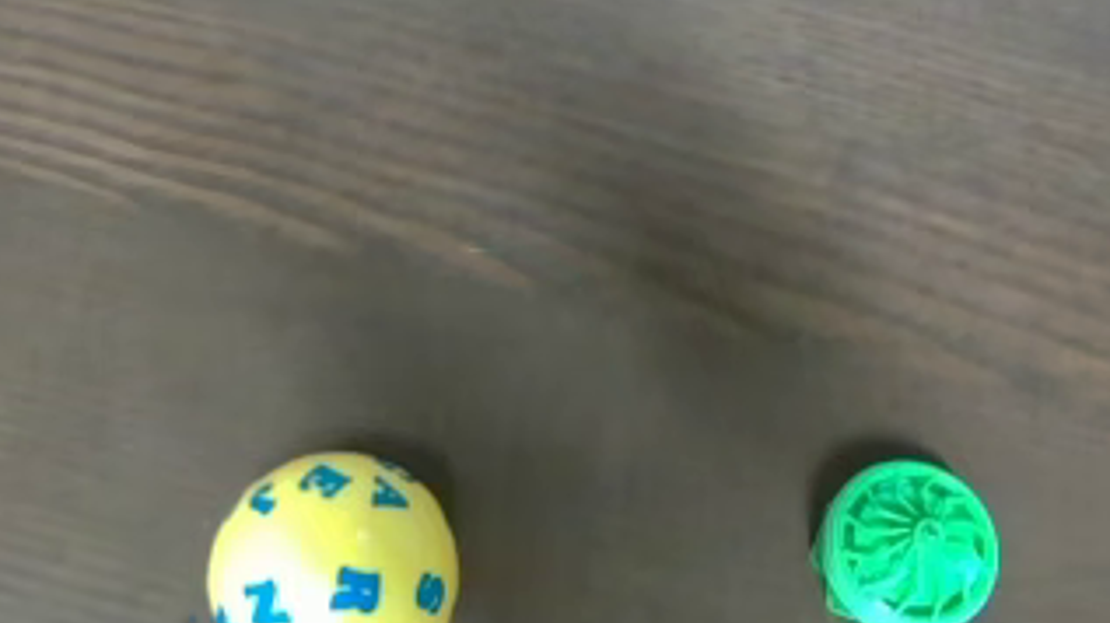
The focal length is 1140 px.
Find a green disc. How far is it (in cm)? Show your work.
Position in the image: (905, 540)
Opposite edges: (817, 549), (996, 549)
Apparent size = 996 - 817 = 179 px
Physical size ≈ 5.1 cm
Depth = focal length · physical size / apparent size = 1140 · 5.1 / 179 = 32.5 cm
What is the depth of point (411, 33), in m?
0.408
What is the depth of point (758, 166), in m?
0.401
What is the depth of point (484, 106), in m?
0.400
